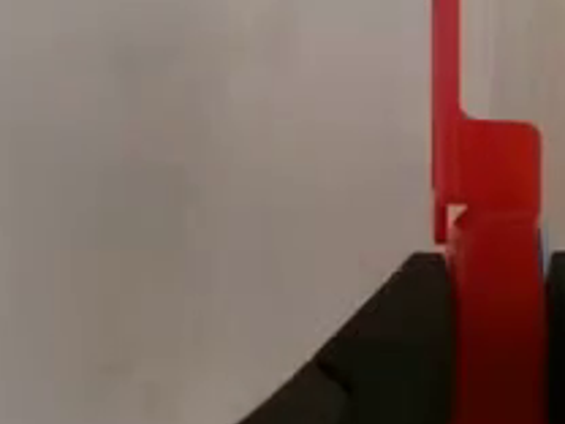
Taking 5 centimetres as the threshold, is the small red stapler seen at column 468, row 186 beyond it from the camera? Yes
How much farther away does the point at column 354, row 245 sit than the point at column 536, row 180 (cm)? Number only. 4.4
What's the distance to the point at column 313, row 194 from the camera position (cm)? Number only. 14.7
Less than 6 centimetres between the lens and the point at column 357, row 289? No
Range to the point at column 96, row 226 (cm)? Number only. 14.9
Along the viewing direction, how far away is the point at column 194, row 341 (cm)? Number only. 15.0
